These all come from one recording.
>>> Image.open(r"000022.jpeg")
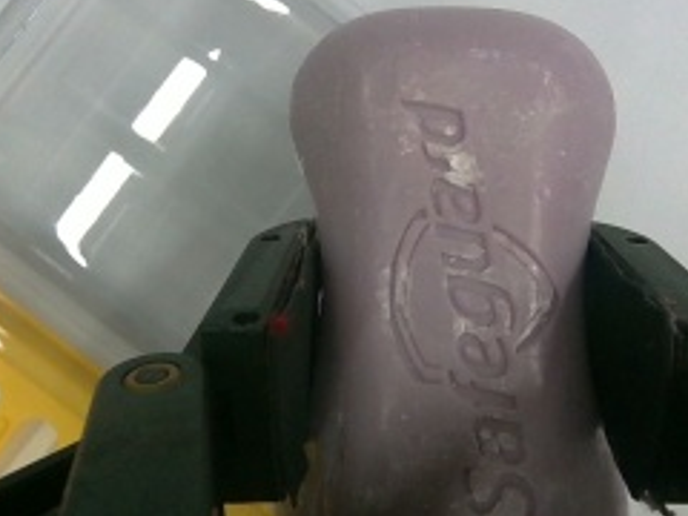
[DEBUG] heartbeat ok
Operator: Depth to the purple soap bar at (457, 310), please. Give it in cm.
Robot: 7.1
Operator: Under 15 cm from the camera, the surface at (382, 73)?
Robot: Yes
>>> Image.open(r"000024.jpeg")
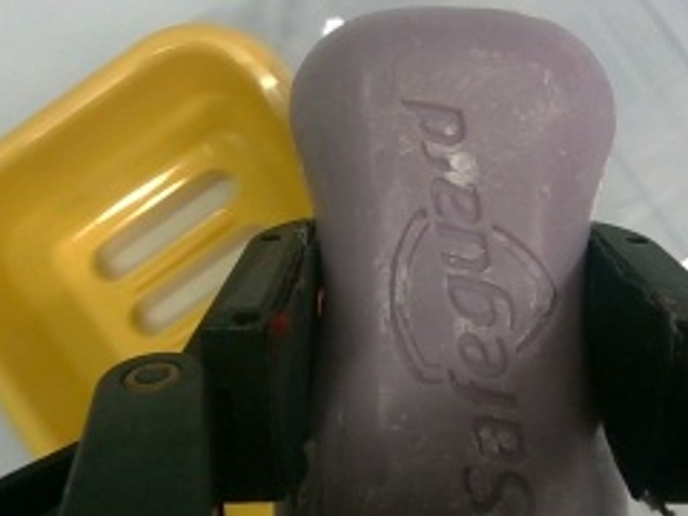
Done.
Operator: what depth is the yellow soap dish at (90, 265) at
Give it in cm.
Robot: 16.4
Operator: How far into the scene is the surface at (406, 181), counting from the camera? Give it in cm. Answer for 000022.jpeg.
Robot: 7.0
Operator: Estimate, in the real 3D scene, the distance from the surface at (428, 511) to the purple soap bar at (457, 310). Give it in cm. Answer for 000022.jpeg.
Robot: 2.3
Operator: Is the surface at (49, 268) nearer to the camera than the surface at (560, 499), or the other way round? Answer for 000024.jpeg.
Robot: surface at (560, 499)
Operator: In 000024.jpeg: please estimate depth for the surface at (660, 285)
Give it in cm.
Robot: 7.3
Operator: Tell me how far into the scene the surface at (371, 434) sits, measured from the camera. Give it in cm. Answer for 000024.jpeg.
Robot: 7.3
